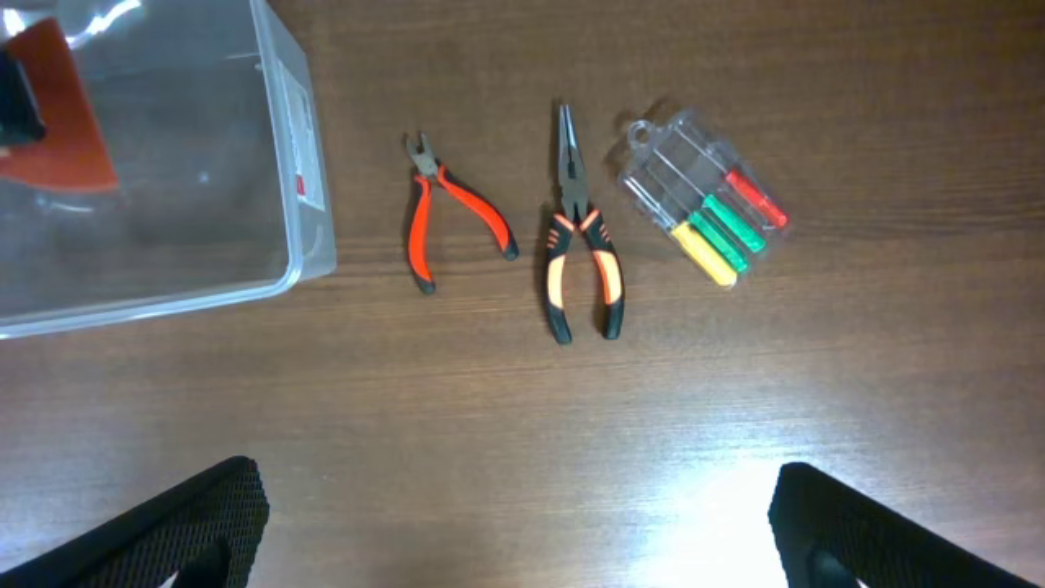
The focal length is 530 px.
Q: Work out how long the screwdriver pack is. Give it in metres. Leave out the unit.
A: 0.136
Q: What depth would a depth sensor at the camera report for the screwdriver pack (metres)? Leave out the unit.
A: 0.379
Q: how far between the pliers at x=433, y=172 and the screwdriver pack at x=688, y=178
Give it in metres. Leave out the unit.
A: 0.182
Q: What's the grasp width for the screwdriver pack (metres)? Leave out the unit.
A: 0.078
